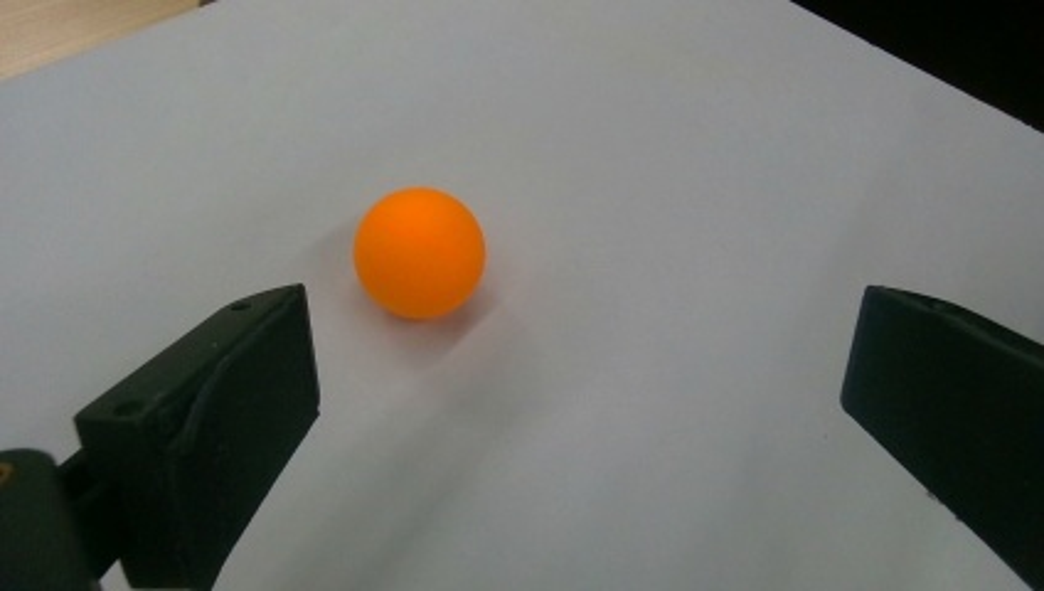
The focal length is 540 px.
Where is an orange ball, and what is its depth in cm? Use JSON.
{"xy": [419, 235], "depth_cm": 15.5}
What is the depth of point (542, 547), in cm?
14.9
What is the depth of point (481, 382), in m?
0.17
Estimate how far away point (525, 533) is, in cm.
15.0
